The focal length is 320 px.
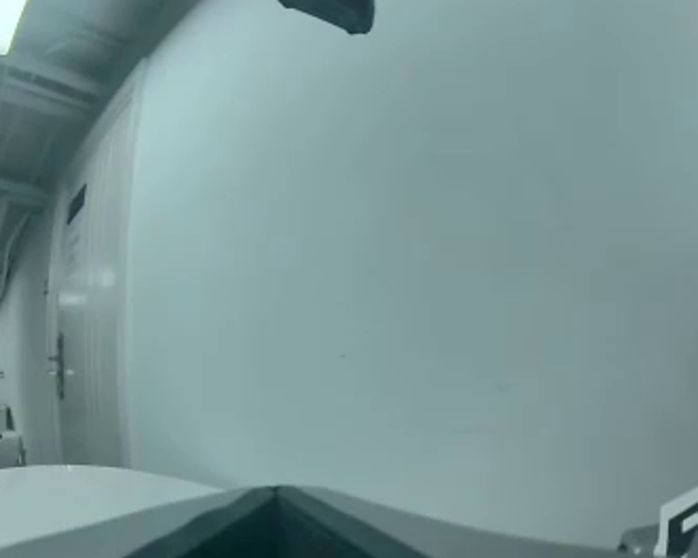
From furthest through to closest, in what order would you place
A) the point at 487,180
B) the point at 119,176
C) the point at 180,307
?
1. the point at 119,176
2. the point at 180,307
3. the point at 487,180

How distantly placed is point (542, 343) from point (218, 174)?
1.798 ft

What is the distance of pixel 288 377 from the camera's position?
0.430 meters

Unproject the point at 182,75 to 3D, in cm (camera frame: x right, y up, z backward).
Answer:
(-36.5, 50.9, -64.8)

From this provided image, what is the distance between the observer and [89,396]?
811 millimetres

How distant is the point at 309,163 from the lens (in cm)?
44.9

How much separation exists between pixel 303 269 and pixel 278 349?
0.401 ft

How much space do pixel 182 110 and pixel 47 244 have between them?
1308mm

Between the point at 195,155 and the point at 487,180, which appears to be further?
the point at 195,155

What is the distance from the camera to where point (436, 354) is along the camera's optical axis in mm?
343

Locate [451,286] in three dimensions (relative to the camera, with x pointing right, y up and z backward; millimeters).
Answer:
(110, -6, -346)

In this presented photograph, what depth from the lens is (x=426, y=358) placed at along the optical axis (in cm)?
34.7

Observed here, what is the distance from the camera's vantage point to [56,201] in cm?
116.8

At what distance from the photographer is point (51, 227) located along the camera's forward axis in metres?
1.169

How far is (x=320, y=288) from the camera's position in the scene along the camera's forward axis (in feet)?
1.383

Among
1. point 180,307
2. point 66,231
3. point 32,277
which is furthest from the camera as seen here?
point 32,277

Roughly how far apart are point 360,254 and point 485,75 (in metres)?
0.260

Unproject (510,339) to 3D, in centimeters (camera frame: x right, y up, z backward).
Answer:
(16.4, -5.5, -31.2)

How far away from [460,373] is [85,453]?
1348 mm

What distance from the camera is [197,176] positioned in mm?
574

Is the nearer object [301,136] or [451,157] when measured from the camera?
[451,157]

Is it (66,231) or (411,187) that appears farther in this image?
(66,231)

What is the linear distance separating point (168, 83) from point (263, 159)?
0.477 metres
